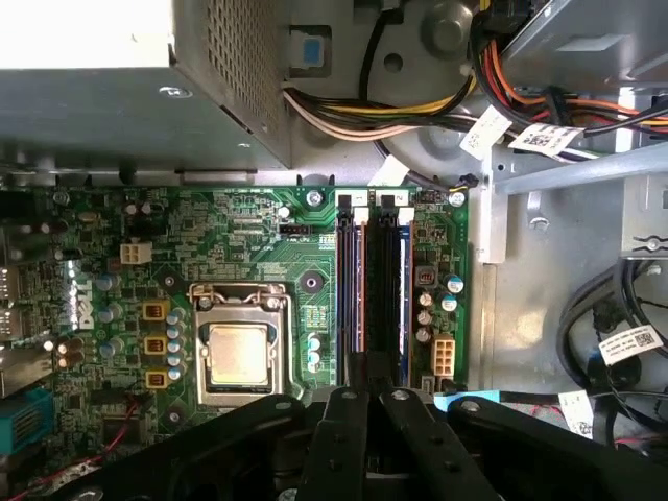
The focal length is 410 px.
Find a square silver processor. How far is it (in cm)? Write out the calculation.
Pixel: (237, 344)
Edges: (237, 324), (237, 384)
Size in pixels = 384 - 324 = 60 px
Actual size ≈ 3.3 cm
Depth = focal length × actual size / size in pixels = 410 × 3.3 / 60 = 22.6 cm
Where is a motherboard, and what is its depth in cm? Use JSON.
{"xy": [163, 308], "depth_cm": 21.2}
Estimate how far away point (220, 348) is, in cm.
21.5
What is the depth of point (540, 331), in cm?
23.2
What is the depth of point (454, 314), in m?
0.215
